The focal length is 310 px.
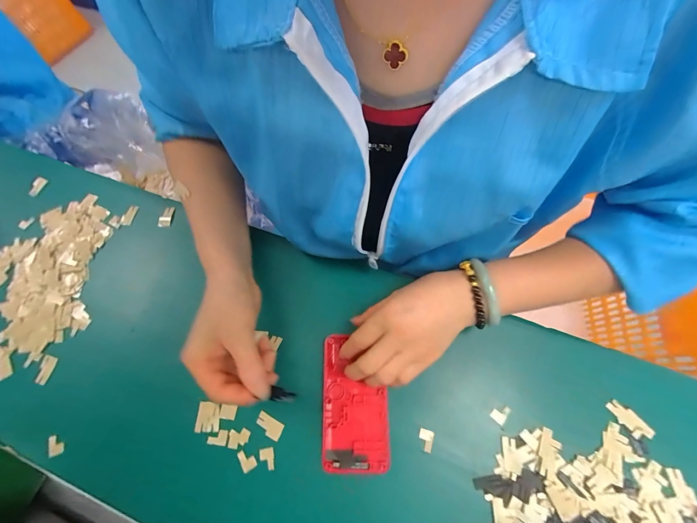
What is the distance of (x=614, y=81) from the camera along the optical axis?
6.29 inches

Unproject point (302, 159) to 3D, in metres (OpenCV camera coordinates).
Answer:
(-0.035, -0.078, 0.240)

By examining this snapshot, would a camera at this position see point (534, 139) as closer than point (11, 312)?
Yes

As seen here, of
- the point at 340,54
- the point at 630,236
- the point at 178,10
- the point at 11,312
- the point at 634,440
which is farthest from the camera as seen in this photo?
the point at 11,312

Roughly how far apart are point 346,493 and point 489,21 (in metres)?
0.550

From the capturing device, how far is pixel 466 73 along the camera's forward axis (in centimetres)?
16.5

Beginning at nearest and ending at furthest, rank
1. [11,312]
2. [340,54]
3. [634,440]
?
[340,54] < [634,440] < [11,312]

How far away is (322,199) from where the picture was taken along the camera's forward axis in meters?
0.259

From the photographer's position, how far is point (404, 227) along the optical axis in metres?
0.253

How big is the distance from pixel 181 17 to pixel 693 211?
38.7cm

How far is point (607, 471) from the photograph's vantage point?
0.277 metres

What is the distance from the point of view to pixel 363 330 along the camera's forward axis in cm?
28.5

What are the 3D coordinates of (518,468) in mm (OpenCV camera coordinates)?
(154, 188, 283)

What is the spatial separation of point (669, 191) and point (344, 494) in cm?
50.9

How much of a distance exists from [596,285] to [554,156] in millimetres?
136

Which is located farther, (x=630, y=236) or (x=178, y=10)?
(x=630, y=236)

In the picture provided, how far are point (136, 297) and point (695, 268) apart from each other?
0.578 metres

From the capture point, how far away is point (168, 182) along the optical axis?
0.684m

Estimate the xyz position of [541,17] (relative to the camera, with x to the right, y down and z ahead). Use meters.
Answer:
(0.090, -0.114, 0.146)

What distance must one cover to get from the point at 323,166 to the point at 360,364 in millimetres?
172

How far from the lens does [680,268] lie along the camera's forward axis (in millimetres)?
254

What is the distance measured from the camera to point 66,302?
35.7cm
